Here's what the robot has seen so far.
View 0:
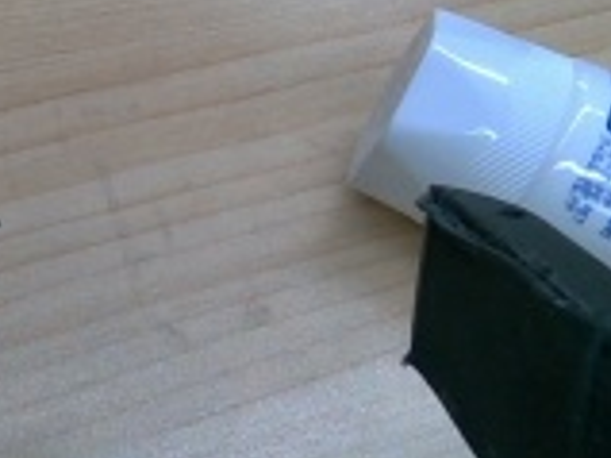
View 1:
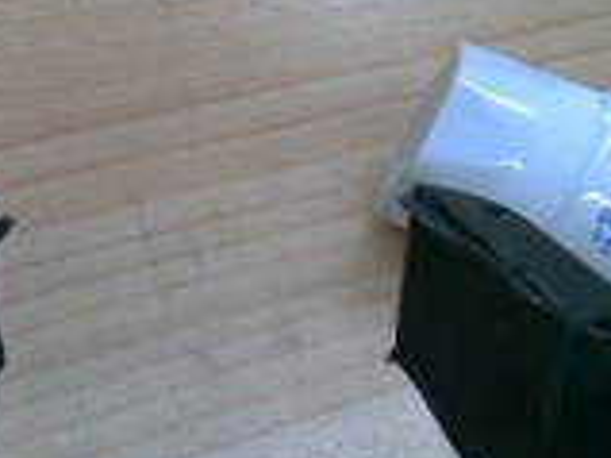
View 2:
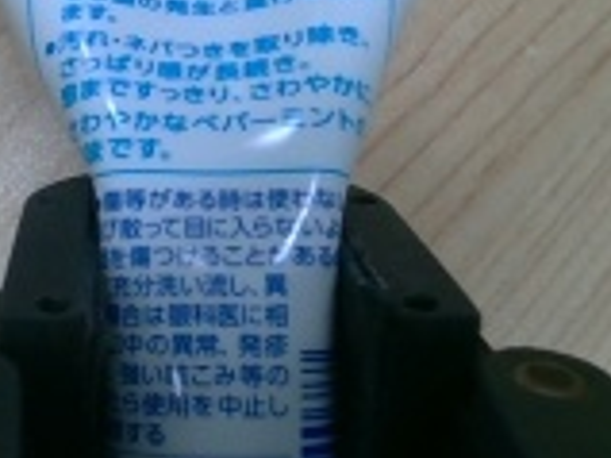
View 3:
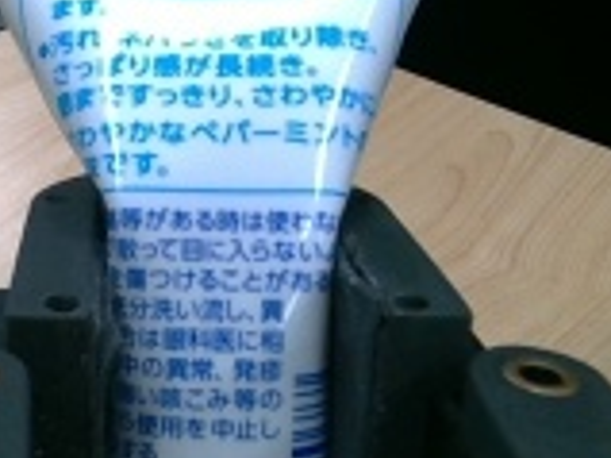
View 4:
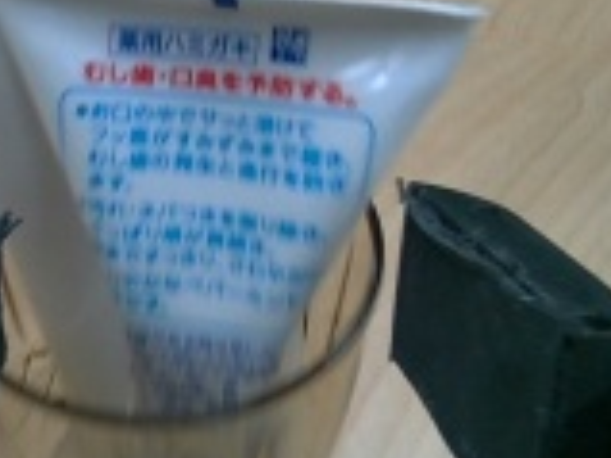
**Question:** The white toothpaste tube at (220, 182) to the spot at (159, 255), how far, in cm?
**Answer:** 1.6 centimeters

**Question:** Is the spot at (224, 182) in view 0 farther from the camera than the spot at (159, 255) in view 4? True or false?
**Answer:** true

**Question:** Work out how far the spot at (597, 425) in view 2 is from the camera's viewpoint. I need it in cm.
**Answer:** 7.2 centimeters

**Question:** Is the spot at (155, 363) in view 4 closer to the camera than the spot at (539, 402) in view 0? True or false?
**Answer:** false

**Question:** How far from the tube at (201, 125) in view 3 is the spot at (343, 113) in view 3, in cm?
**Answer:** 1.5 centimeters

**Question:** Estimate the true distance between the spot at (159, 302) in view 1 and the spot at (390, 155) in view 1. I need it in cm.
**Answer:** 6.4 centimeters

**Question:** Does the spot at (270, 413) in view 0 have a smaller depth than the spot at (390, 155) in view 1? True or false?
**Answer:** true

